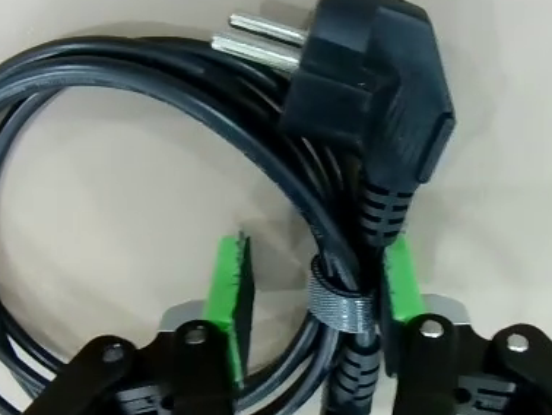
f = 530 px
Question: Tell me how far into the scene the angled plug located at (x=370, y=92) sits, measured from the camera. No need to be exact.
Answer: 109 millimetres

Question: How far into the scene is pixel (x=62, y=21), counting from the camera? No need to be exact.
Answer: 133 millimetres

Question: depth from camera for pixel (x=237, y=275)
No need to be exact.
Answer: 135 millimetres

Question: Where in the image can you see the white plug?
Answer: not visible

